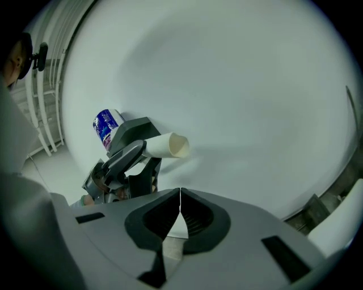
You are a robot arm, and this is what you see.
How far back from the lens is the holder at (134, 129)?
Depth: 20.4 centimeters.
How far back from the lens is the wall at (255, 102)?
Depth: 14.7 centimeters.
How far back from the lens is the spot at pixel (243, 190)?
Depth: 24.6 centimeters.
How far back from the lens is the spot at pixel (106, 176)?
Depth: 12.9 centimeters.
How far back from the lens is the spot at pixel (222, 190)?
Depth: 26.8 centimeters.
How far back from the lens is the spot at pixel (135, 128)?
Depth: 20.3 centimeters.
